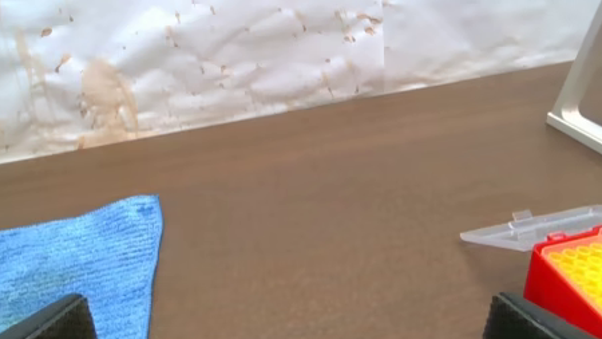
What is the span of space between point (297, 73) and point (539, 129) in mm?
313

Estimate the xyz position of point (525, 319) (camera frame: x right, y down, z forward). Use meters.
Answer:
(0.041, 0.027, 0.082)

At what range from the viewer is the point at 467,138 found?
0.515 meters

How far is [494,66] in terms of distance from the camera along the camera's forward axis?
2.244 feet

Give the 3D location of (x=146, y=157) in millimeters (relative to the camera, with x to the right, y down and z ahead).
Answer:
(-200, -16, 549)

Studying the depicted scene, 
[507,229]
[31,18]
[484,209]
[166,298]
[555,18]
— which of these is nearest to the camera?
[166,298]

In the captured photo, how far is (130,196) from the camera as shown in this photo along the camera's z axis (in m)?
0.471

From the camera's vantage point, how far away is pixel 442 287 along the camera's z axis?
0.326 meters

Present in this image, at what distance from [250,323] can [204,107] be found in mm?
372

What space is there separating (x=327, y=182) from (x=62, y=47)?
0.381 meters

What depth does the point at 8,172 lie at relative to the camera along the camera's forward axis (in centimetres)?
54.8

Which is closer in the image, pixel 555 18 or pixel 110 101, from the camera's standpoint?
pixel 110 101

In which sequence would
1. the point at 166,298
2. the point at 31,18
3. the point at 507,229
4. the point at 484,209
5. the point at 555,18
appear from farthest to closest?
1. the point at 555,18
2. the point at 31,18
3. the point at 484,209
4. the point at 507,229
5. the point at 166,298

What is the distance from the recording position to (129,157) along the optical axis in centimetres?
55.3

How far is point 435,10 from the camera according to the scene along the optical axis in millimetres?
623

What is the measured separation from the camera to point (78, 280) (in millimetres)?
356

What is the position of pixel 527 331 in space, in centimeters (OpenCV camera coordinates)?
(4.0, 2.9, 8.0)

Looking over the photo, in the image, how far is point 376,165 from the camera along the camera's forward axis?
483 mm

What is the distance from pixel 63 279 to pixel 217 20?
1.196 feet

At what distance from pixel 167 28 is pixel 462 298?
0.463 metres

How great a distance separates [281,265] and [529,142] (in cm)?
32.0

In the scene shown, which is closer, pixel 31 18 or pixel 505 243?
pixel 505 243
